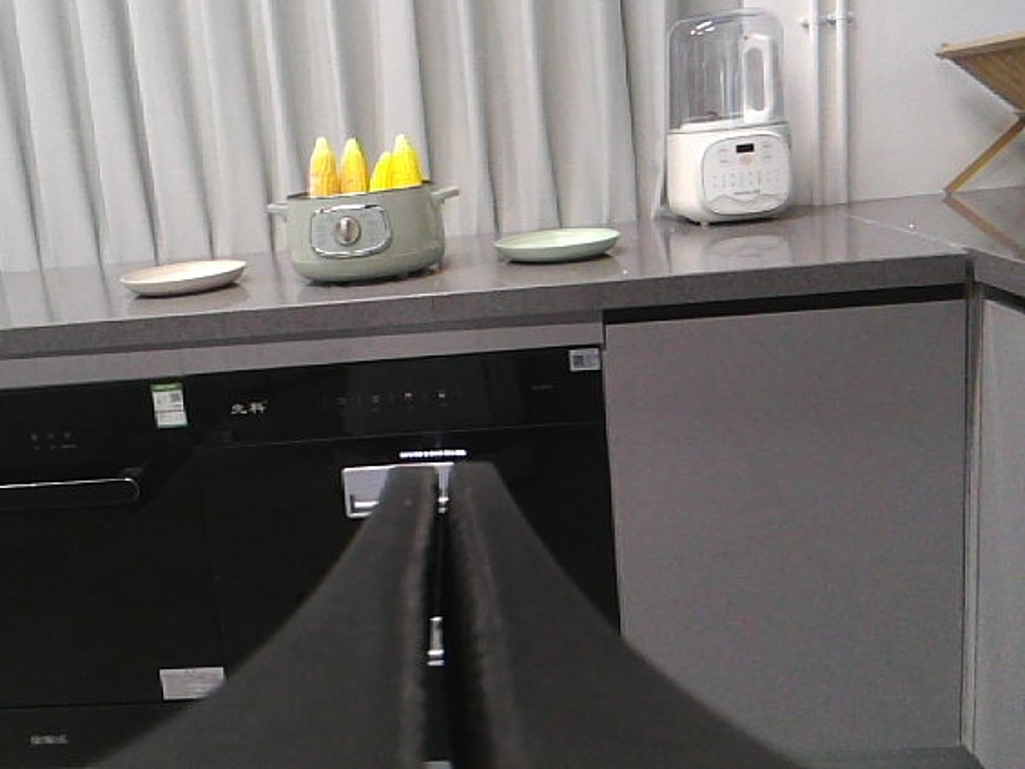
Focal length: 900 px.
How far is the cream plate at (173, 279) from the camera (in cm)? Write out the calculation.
Real size ~ 17.5 cm
Opposite edges: (126, 285), (241, 271)
Size in pixels = sqrt((241 - 126)**2 + (285 - 271)**2) = 116 px
Depth = focal length * real size / size in pixels = 900 * 17.5 / 116 = 135.8 cm
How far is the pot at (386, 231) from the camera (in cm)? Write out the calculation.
Real size ~ 22.9 cm
Opposite edges: (290, 240), (442, 227)
Size in pixels = sqrt((442 - 290)**2 + (240 - 227)**2) = 153 px
Depth = focal length * real size / size in pixels = 900 * 22.9 / 153 = 134.7 cm
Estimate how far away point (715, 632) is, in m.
1.281
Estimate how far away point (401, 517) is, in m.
0.099
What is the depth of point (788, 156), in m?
1.556
